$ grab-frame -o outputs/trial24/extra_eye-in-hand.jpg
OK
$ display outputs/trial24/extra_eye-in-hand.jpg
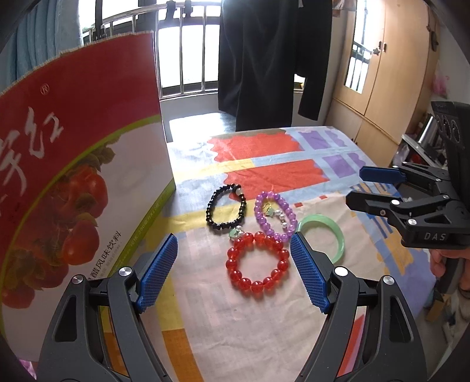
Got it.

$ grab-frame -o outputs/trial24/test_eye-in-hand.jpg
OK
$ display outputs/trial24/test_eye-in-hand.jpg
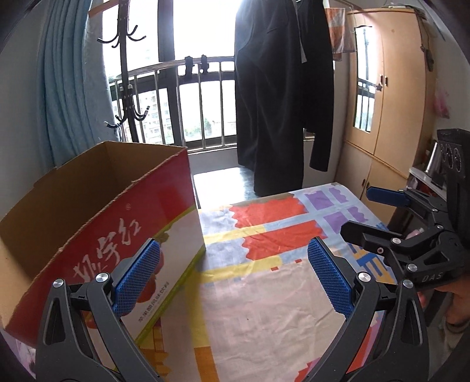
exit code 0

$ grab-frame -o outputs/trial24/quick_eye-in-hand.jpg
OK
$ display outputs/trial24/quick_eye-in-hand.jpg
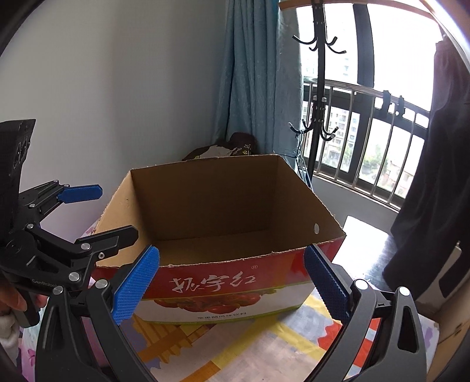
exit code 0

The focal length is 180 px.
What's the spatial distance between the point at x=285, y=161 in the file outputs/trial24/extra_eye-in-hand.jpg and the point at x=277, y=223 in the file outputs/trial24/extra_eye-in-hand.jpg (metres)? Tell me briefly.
0.135 m or so.

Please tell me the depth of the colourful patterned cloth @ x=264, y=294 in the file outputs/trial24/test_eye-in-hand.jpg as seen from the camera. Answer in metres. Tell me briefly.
The colourful patterned cloth @ x=264, y=294 in the file outputs/trial24/test_eye-in-hand.jpg sits about 0.264 m away.

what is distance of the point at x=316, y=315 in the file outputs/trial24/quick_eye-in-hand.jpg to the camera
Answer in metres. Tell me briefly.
Estimated at 0.268 m.

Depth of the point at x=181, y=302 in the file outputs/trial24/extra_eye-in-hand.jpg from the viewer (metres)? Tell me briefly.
About 0.160 m.

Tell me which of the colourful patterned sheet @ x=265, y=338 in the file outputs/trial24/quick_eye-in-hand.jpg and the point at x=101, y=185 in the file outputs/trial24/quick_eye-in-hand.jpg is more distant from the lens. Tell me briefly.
The point at x=101, y=185 in the file outputs/trial24/quick_eye-in-hand.jpg.

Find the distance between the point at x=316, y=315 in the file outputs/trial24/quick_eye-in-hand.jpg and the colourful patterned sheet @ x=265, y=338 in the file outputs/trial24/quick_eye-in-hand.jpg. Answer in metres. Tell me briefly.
roughly 0.110 m

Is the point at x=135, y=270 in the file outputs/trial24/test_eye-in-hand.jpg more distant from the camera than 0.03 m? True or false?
true

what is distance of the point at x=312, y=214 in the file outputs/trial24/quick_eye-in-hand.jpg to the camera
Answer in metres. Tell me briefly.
Close to 0.246 m.

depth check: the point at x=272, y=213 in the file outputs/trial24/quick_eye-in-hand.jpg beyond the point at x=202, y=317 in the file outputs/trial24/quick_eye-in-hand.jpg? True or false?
true

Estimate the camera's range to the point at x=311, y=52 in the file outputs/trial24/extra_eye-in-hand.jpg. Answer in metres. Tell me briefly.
0.488 m from the camera.

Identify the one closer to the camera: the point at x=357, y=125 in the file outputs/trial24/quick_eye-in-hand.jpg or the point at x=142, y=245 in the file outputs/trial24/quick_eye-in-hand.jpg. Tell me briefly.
Closer: the point at x=142, y=245 in the file outputs/trial24/quick_eye-in-hand.jpg

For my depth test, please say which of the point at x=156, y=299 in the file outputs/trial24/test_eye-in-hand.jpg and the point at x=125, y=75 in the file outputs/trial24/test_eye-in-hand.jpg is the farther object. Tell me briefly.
The point at x=125, y=75 in the file outputs/trial24/test_eye-in-hand.jpg is farther.

